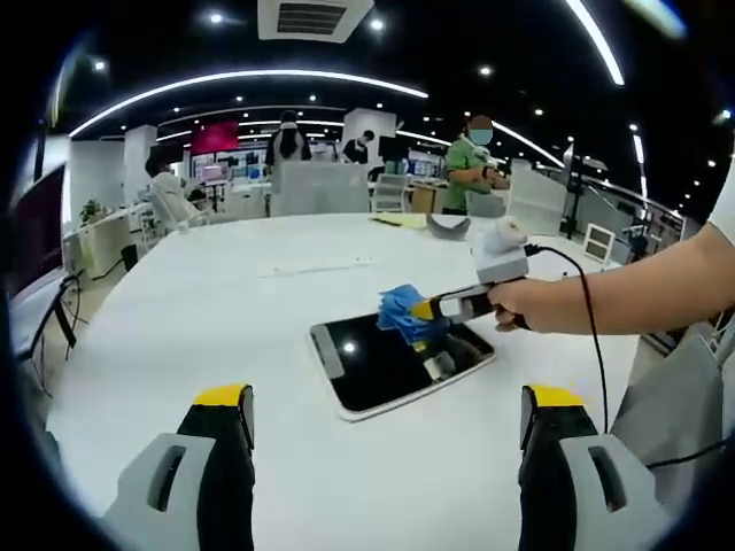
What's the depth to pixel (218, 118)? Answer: 3.908 m
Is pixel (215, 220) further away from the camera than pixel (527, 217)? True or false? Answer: true
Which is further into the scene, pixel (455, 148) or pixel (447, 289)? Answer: pixel (455, 148)
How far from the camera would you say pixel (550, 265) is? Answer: 0.722 m
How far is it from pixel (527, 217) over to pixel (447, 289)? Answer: 0.939 m
